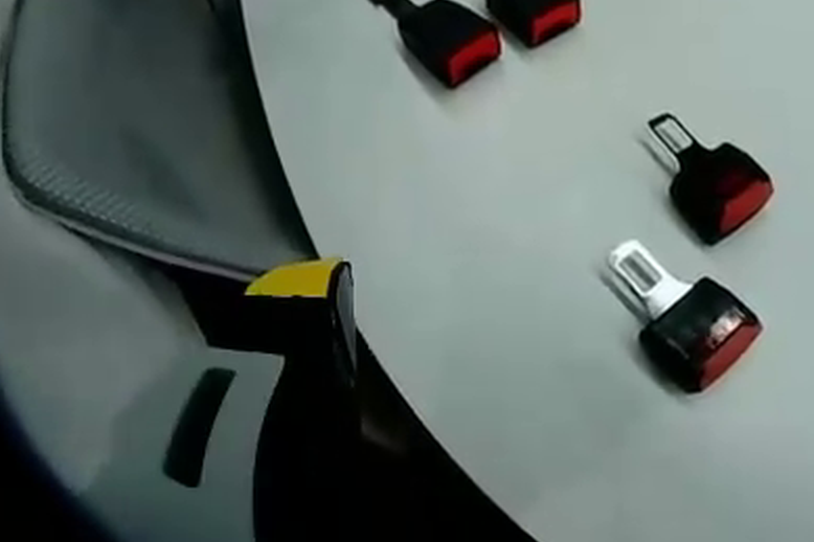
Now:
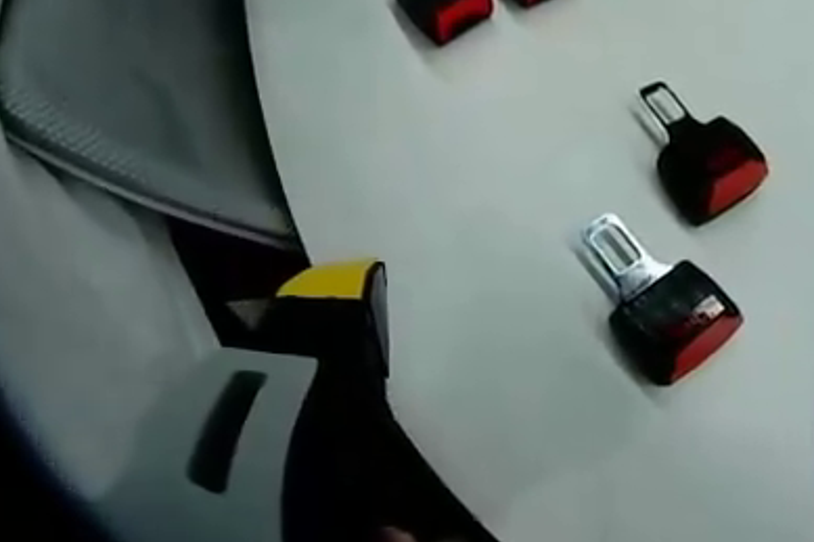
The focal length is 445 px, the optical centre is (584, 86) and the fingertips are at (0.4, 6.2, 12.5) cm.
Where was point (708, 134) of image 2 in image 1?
[716, 160]
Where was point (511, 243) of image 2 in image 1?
[538, 273]
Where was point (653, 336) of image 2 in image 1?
[681, 349]
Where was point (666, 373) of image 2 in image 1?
[695, 382]
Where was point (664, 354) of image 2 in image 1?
[692, 365]
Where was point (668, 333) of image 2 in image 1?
[695, 346]
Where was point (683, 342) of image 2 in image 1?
[709, 352]
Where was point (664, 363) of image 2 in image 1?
[693, 373]
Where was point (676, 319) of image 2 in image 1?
[701, 332]
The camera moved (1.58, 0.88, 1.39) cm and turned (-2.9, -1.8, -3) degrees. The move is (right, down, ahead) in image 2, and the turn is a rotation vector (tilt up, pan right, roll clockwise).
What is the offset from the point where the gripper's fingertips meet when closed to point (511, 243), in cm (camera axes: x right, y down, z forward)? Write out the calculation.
In image 1: (538, 273)
Lens distortion: small
Corrected for the turn = (538, 273) rotated by (2.9, 1.8, 3) degrees = (544, 244)
Parallax in x = 544 - 511 = 33 px
Pixels from centre = 544 - 584 = -40 px
Depth = (focal length * move right - pixels from centre * move ahead) / parallax = (445 * 1.58 - (-40) * 1.39) / 33 = (703.1 - (-55.6)) / 33 = 758.7 / 33 = 23.0 cm
Right of the camera ≈ -4.0 cm
Down from the camera ≈ 8.6 cm
From the fingertips = (right, down, depth) - fingertips = (-4.0, 8.6, 23.0) - (0.4, 6.2, 12.5) = (-4.4, 2.4, 10.5) cm
Would closing now pinch that exact spot? no
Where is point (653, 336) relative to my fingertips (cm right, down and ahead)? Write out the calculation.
In image 1: (681, 349)
Lens distortion: too large to triangulate
Depth by eye ≈ 17.7 cm
Right of the camera ≈ 3.1 cm
Down from the camera ≈ 11.3 cm
From the fingertips = (right, down, depth) - fingertips = (3.1, 11.3, 17.7) - (0.4, 6.2, 12.5) = (2.7, 5.1, 5.2) cm
Would closing now pinch that exact spot? no
